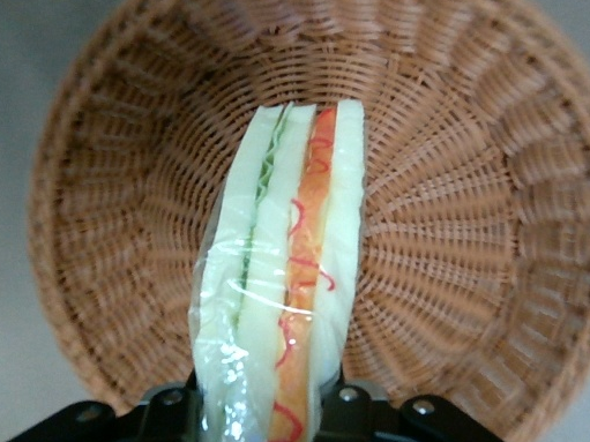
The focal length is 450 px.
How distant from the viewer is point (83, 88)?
219 millimetres

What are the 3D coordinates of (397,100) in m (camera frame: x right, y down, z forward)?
(0.056, -0.065, 0.239)

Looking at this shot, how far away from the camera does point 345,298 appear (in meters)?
0.132

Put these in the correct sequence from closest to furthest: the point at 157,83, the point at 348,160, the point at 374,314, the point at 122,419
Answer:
the point at 122,419
the point at 348,160
the point at 157,83
the point at 374,314

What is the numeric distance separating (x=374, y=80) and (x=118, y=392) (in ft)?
0.707

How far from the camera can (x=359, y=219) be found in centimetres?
13.9

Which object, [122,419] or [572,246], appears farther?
[572,246]

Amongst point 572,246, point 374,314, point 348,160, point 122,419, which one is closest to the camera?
point 122,419

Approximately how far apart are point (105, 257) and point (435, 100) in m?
0.199

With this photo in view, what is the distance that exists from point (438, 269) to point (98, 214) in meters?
0.189

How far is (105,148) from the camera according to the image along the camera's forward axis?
242 mm

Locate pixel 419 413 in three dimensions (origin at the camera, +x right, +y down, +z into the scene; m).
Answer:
(0.030, 0.047, 0.108)

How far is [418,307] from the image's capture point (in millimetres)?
258

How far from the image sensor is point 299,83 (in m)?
0.245

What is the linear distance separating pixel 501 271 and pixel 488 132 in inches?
3.10

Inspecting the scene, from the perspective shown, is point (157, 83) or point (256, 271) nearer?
point (256, 271)

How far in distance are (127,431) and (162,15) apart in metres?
0.179

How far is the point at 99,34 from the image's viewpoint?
212mm

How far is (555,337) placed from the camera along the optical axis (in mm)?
219

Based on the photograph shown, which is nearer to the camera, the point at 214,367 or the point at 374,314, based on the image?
the point at 214,367

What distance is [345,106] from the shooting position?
159 millimetres

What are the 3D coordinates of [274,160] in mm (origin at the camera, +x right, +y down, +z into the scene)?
(-7, -20, 150)

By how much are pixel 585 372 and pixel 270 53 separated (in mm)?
228
